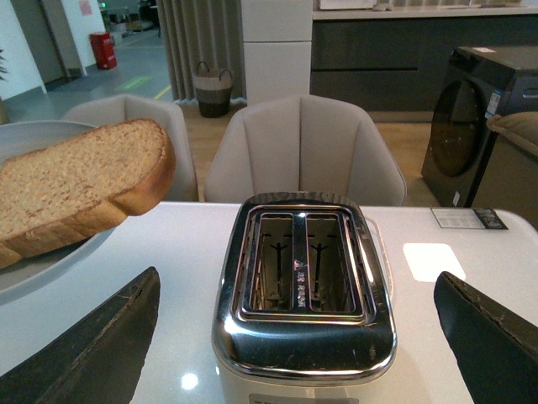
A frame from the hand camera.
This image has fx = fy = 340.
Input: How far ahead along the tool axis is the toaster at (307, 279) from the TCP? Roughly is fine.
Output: 15 centimeters
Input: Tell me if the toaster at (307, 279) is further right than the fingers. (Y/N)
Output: Y
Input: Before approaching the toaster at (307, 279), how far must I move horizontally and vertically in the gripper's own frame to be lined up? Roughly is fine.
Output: right: 3 centimeters, down: 14 centimeters
